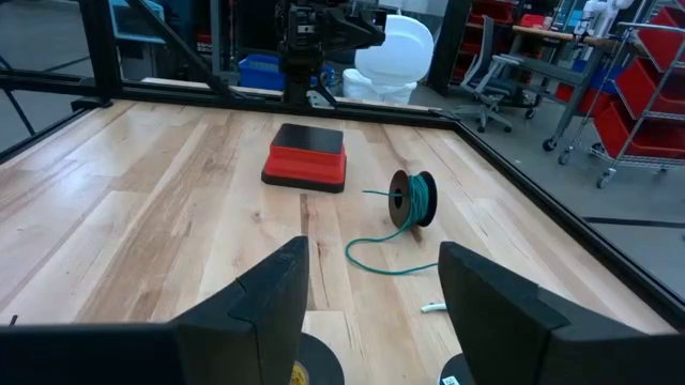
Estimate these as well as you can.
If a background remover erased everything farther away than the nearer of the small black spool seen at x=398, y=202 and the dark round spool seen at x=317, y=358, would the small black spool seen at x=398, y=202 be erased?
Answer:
yes
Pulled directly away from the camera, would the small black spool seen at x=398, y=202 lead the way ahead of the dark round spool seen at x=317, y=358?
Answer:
yes
